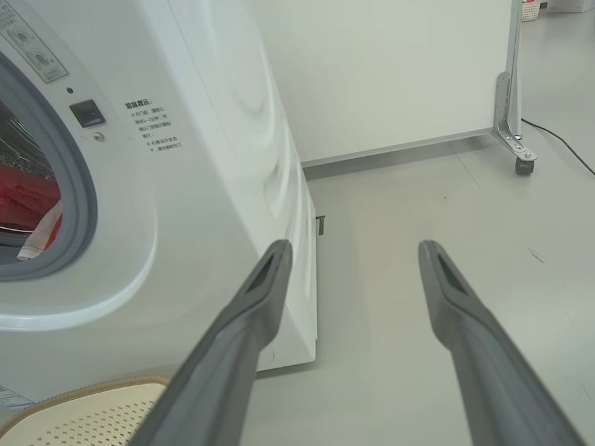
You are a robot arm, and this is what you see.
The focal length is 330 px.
### In this picture, how far from the camera is the point at 54,139? Use centimetres.
30.2 centimetres

### Depth estimate for the point at 160,209, please. Use centimetres.
32.6 centimetres

### Can you tell how far the white partition seen at 396,62 is from the camera? Use centimetres.
75.6 centimetres

### Say the depth of the caster seen at 523,164. Use centimetres.
73.4 centimetres

### How far is the cream basket seen at 85,418 from me, looking through this camera? Use centimetres.
46.5 centimetres

### How far does the camera sit from the point at 567,245? Use centimetres.
56.2 centimetres

